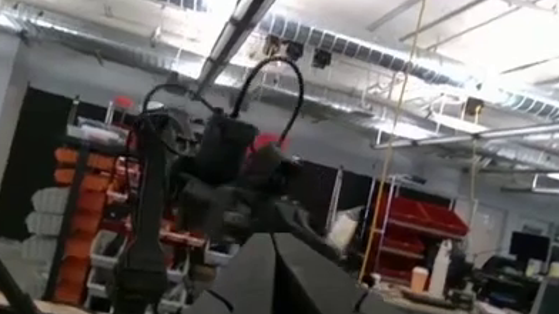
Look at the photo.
Q1. How far apart are the point at x=99, y=263 and the point at x=151, y=297 in real space, point to point?
A1. 1.71 m

Q2. Find the distance between the point at x=66, y=267 and the camera.
A2. 2.50 m

Q3. What is the distance between the camera and the point at x=183, y=199?
A3. 0.54 m

Q4. How long would a straight line from the point at x=96, y=59 to the point at x=298, y=213 be?
A4. 5.01 m

